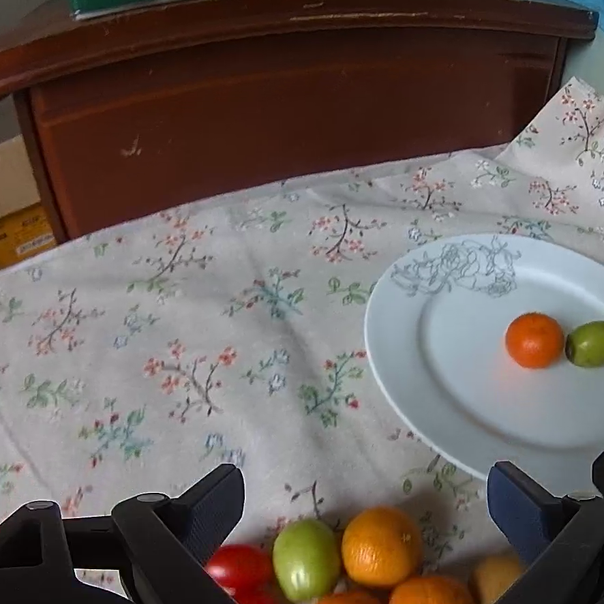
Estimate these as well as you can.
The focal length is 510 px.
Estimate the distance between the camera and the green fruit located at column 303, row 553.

The depth is 187 mm.

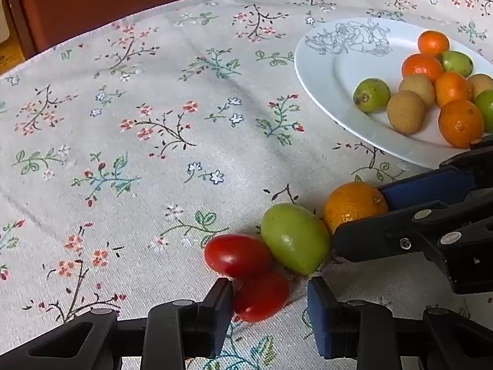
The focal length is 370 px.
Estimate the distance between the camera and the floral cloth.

The depth is 204 mm.

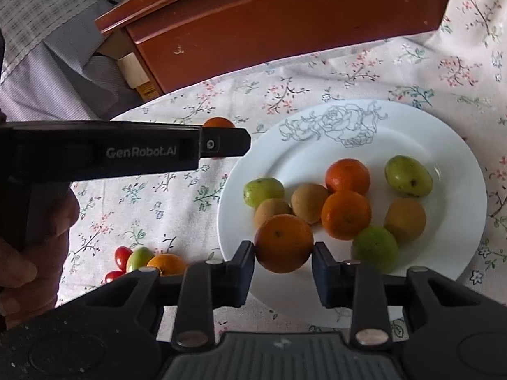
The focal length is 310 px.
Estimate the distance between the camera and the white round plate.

The depth is 272 mm.

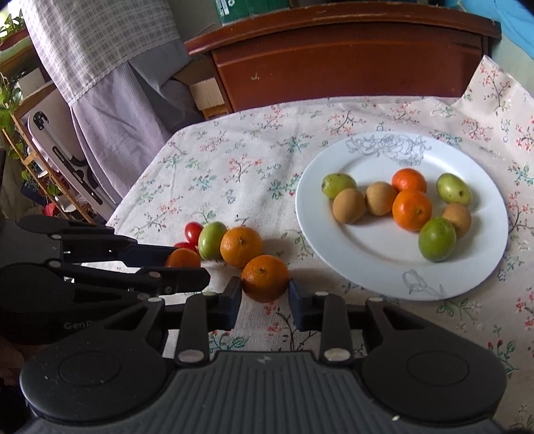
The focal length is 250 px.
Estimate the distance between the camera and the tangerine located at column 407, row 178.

The depth is 182 mm.

